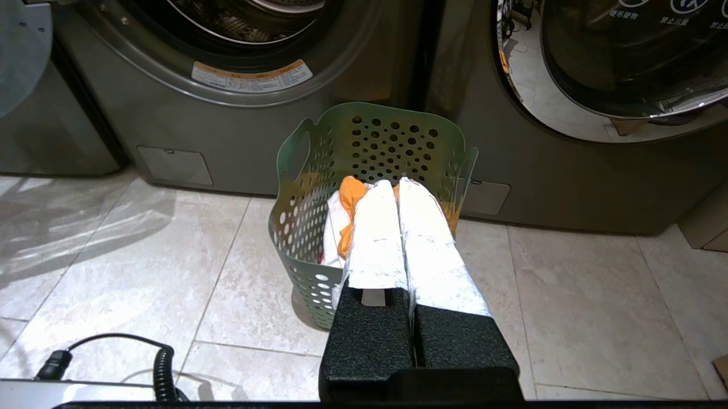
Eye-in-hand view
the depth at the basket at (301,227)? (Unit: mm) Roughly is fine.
about 667 mm
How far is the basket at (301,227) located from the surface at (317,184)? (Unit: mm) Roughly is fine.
about 101 mm
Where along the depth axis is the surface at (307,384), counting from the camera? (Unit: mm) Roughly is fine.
about 670 mm
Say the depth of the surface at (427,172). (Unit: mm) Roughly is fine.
about 802 mm
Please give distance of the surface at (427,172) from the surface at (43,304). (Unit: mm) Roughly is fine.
about 845 mm
